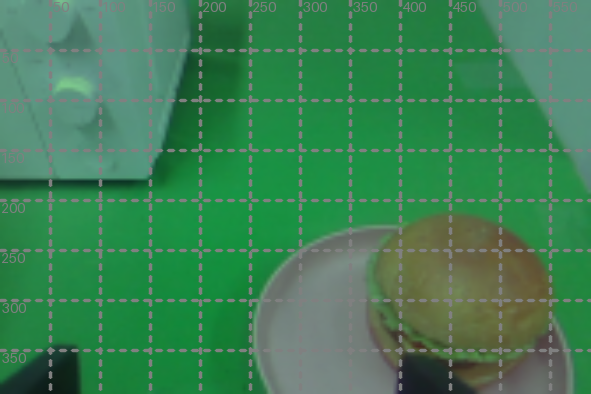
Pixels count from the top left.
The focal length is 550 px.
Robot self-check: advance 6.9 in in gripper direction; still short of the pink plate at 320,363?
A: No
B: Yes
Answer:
B
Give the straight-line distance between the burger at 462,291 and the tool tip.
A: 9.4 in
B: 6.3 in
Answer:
A
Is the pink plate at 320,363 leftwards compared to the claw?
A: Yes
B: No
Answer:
B
